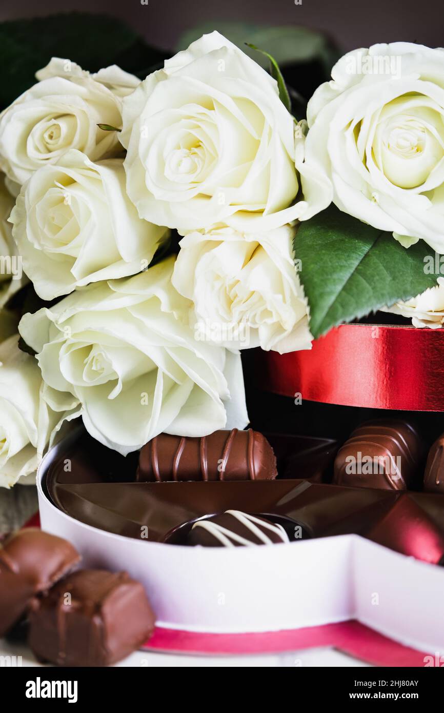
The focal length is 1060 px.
Question: I'm about to grab the square chocolate truffle at (x=91, y=619). How wide is it, in cm? Leave out the unit.
Answer: 2.8

Question: The white rose at (x=135, y=361) width, in cm? Leave out the unit.
Answer: 6.7

Question: Give me the depth of the white rose at (x=135, y=361). I need it in cm. Leave out the unit.
Answer: 28.9

